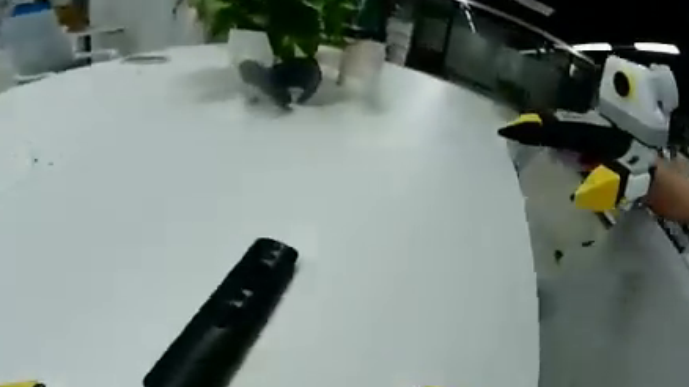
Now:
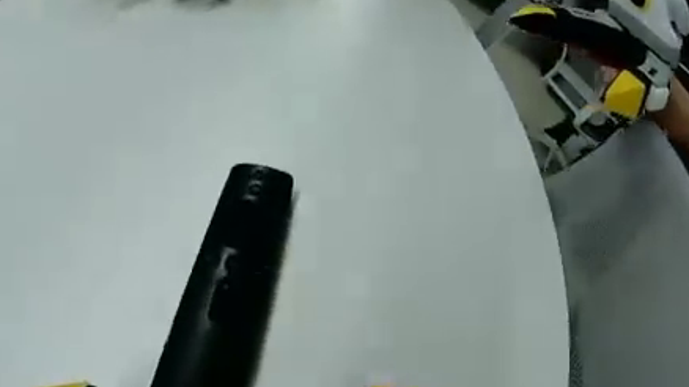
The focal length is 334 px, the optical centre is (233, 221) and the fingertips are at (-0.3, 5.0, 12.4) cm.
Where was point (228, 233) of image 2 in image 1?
[244, 281]
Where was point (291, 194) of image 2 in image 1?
[294, 264]
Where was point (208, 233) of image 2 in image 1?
[225, 280]
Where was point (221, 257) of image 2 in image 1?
[235, 294]
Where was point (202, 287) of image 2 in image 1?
[215, 310]
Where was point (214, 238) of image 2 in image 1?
[230, 284]
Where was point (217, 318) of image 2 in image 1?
[229, 327]
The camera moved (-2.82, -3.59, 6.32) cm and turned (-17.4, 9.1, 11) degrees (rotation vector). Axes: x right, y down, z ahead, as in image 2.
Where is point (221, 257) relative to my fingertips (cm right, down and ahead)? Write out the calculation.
Match in image 1: (235, 294)
Lens distortion: small
Corrected for the turn = (235, 294) rotated by (17.4, -9.1, -11) degrees = (186, 195)
Shift in y = 195 − 257 = -62 px
Pixels from centre = 195 − 221 = -26 px
Depth = (focal length × move down − pixels from centre × move ahead) ÷ shift = (334 × (-3.59) − (-26) × 6.32) ÷ (-62) = (-1199.06 − (-164.32)) ÷ (-62) = -1034.74 ÷ (-62) = 16.7 cm
Right of the camera = (x − centre x) × depth ÷ focal length = (221 − 233) × 16.7 ÷ 334 = -0.6 cm
Down from the camera = (y − centre y) × depth ÷ focal length = (257 − 221) × 16.7 ÷ 334 = 1.8 cm
Offset = (right, down, depth) − fingertips = (-0.6, 1.8, 16.7) − (-0.3, 5.0, 12.4) = (-0.3, -3.2, 4.3) cm
If I closed now, would that point be between the fingertips? no
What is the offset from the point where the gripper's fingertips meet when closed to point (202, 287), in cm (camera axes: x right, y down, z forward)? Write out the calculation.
Match in image 1: (215, 310)
Lens distortion: small
Corrected for the turn = (215, 310) rotated by (17.4, -9.1, -11) degrees = (170, 214)
Shift in y = 214 − 287 = -73 px
Pixels from centre = 214 − 221 = -7 px
Depth = (focal length × move down − pixels from centre × move ahead) ÷ shift = (334 × (-3.59) − (-7) × 6.32) ÷ (-73) = (-1199.06 − (-44.24)) ÷ (-73) = -1154.82 ÷ (-73) = 15.8 cm
Right of the camera = (x − centre x) × depth ÷ focal length = (202 − 233) × 15.8 ÷ 334 = -1.5 cm
Down from the camera = (y − centre y) × depth ÷ focal length = (287 − 221) × 15.8 ÷ 334 = 3.1 cm
Offset = (right, down, depth) − fingertips = (-1.5, 3.1, 15.8) − (-0.3, 5.0, 12.4) = (-1.2, -1.9, 3.4) cm
If I closed now, would that point be between the fingertips? no
